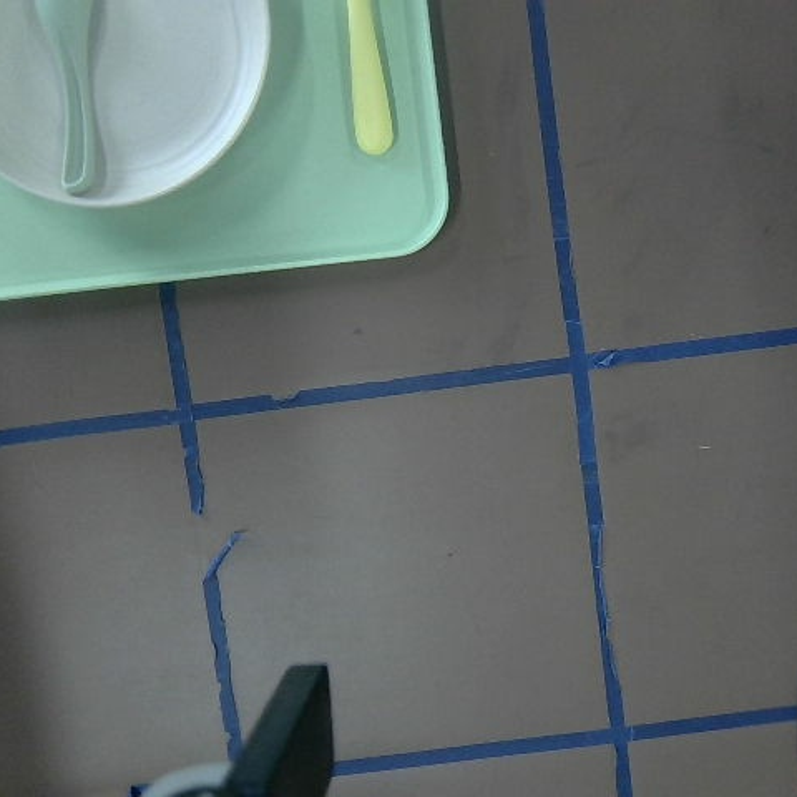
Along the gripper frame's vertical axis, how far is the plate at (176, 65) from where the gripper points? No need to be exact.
Up 23 cm

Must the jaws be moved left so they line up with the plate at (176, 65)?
Yes

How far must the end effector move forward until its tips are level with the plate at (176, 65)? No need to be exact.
32 cm

